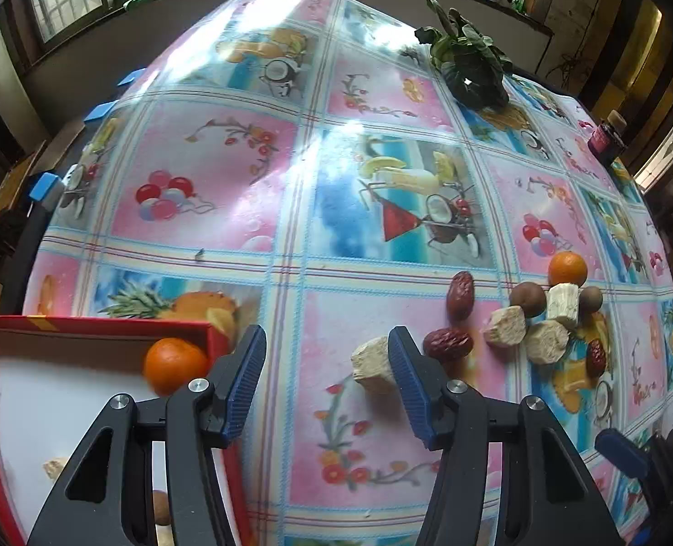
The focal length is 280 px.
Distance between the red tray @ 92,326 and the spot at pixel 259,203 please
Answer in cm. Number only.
13.7
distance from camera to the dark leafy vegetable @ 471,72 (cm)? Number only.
24.3
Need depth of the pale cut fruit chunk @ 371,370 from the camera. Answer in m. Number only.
0.126
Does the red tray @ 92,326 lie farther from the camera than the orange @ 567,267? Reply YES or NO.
NO
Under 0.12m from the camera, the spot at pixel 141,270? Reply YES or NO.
NO
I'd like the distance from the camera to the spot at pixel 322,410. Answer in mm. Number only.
133
